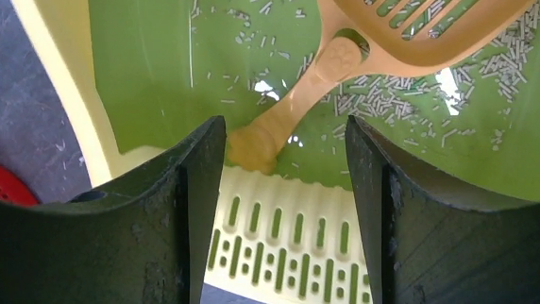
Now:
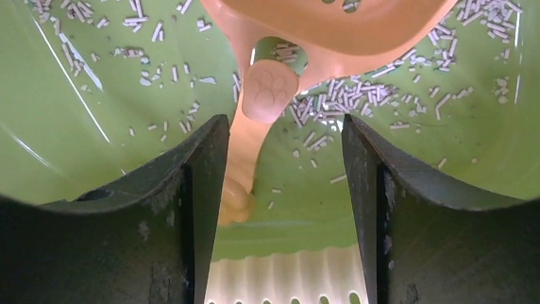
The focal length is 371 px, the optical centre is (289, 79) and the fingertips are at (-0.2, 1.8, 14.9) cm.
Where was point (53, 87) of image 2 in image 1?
[175, 19]
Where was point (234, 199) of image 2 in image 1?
[266, 152]
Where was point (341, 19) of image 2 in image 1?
[398, 40]
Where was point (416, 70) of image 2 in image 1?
[438, 101]
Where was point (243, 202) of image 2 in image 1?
[271, 157]
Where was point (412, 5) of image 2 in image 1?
[449, 46]
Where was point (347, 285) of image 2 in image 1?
[344, 214]
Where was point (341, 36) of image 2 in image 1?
[395, 49]
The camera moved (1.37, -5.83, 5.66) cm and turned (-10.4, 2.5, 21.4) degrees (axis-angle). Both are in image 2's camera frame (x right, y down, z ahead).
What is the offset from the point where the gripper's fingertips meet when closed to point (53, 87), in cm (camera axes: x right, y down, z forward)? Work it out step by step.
In image 1: (175, 19)
Lens distortion: small
With the camera's turn undone = (175, 19) rotated by (10.4, -2.5, -21.4) degrees = (125, 0)
Parallax in y = 0 − 87 = -87 px
Pixels from centre = 0 − 79 = -79 px
Depth = (focal length × move down − pixels from centre × move ahead) / parallax = (371 × (-5.83) − (-79) × 5.66) / (-87) = (-2162.93 − (-447.14)) / (-87) = -1715.79 / (-87) = 19.7 cm
Right of the camera ≈ -12.7 cm
Down from the camera ≈ 0.4 cm
From the fingertips = (right, down, depth) − fingertips = (-12.7, 0.4, 19.7) − (-0.2, 1.8, 14.9) = (-12.5, -1.4, 4.8) cm
If I closed now, would that point be between the fingertips? no
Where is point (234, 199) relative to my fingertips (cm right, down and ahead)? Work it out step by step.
In image 1: (266, 152)
Lens distortion: small
With the camera's turn undone = (266, 152) rotated by (10.4, -2.5, -21.4) degrees = (266, 92)
Parallax in y = 92 − 199 = -107 px
Pixels from centre = 92 − 79 = 13 px
Depth = (focal length × move down − pixels from centre × move ahead) / parallax = (371 × (-5.83) − 13 × 5.66) / (-107) = (-2162.93 − 73.58) / (-107) = -2236.51 / (-107) = 20.9 cm
Right of the camera = (x − centre x) × depth / focal length = (234 − 289) × 20.9 / 371 = -3.1 cm
Down from the camera = (y − centre y) × depth / focal length = (199 − 79) × 20.9 / 371 = 6.8 cm
From the fingertips = (right, down, depth) − fingertips = (-3.1, 6.8, 20.9) − (-0.2, 1.8, 14.9) = (-2.9, 5.0, 6.0) cm
If I closed now, would that point be between the fingertips? no
